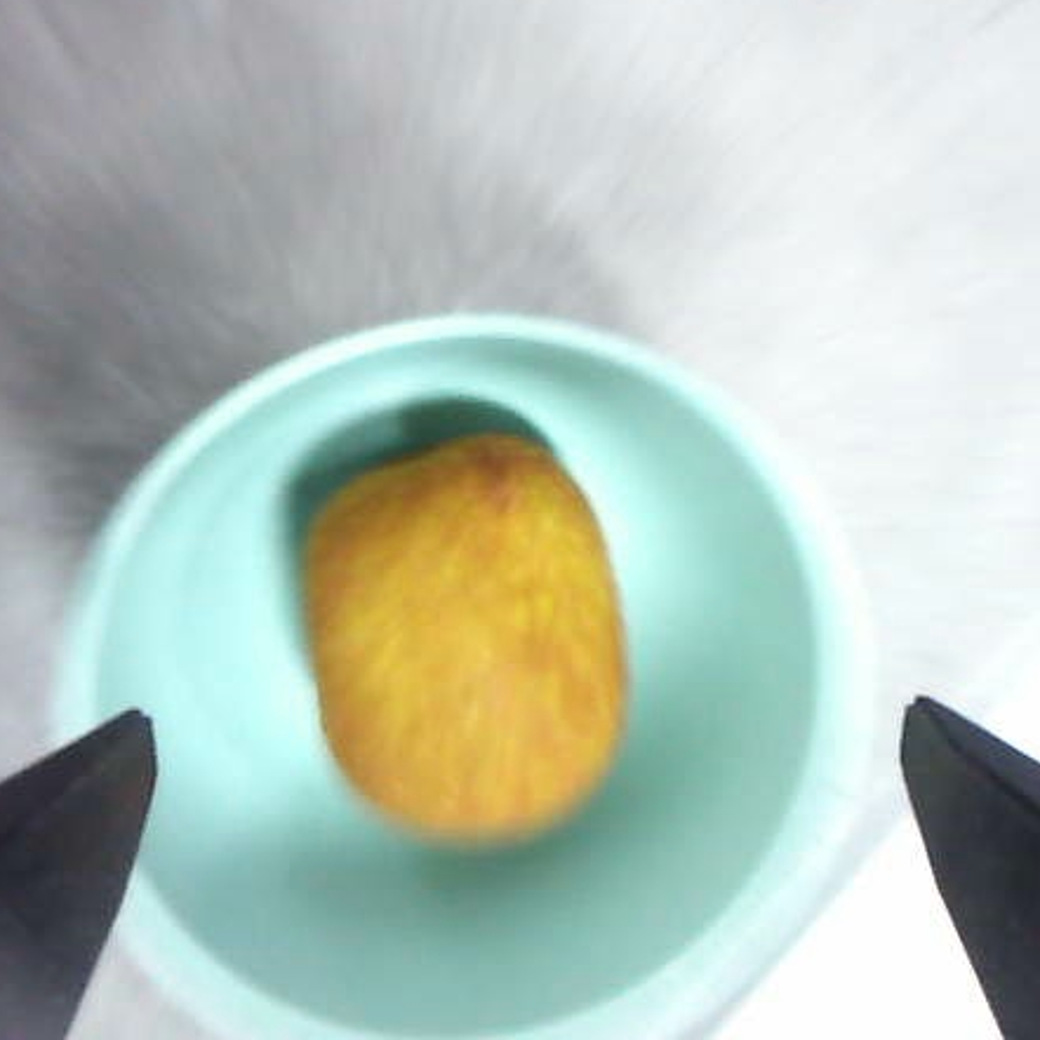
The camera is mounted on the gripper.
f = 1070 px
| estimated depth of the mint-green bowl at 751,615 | 18.3 cm. |
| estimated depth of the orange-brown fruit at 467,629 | 16.8 cm. |
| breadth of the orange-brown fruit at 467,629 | 5.3 cm. |
